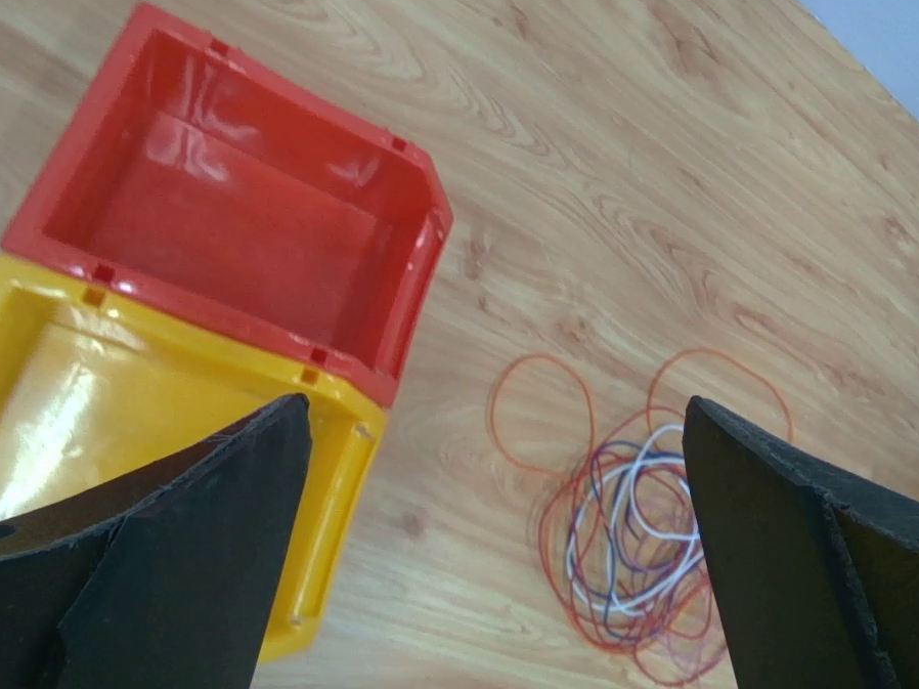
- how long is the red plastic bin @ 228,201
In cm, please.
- It's about 17.4 cm long.
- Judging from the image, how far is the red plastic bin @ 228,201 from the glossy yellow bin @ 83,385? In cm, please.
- It's about 11.7 cm.
